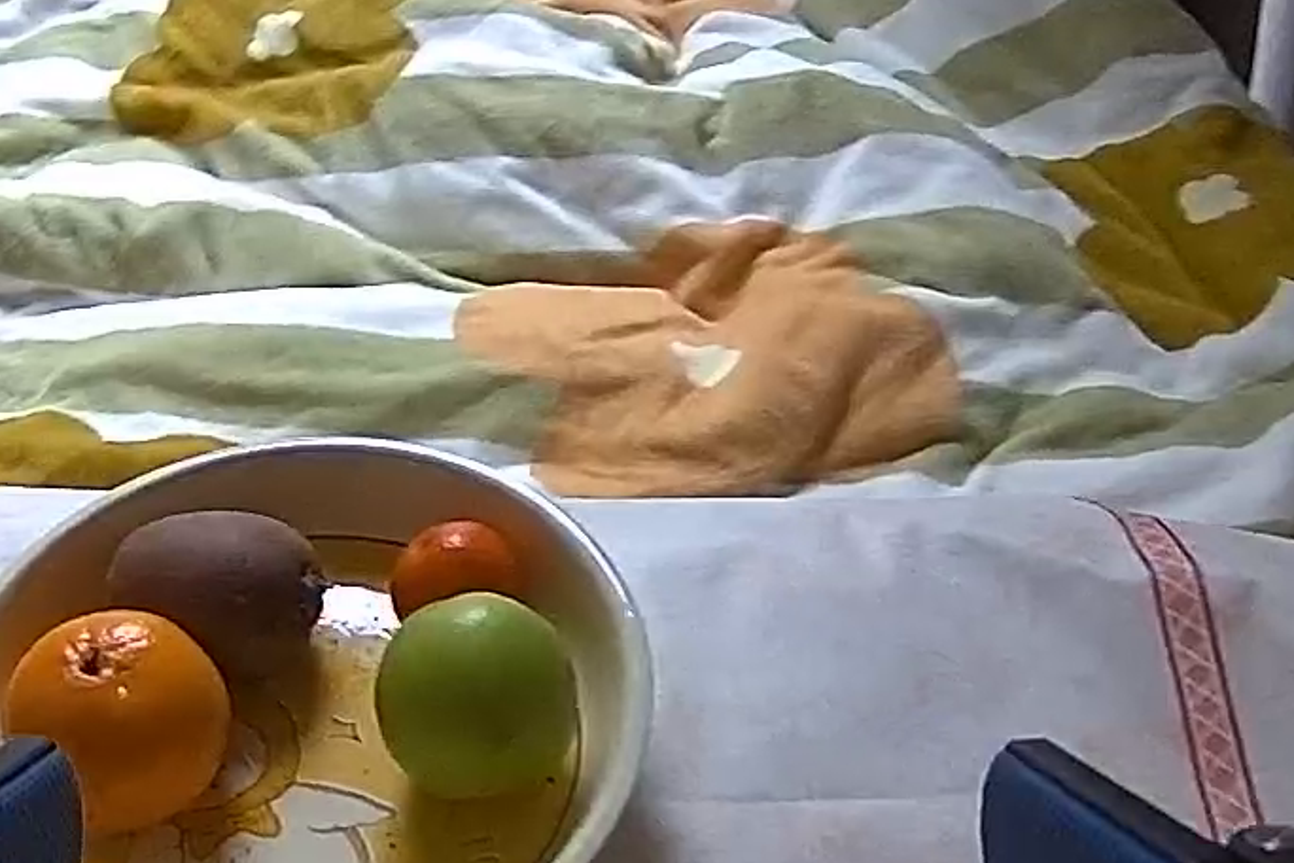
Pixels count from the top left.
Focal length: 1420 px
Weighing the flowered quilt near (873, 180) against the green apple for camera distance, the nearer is the green apple.
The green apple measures 0.051 metres across.
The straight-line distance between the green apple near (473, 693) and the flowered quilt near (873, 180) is 0.609 metres.
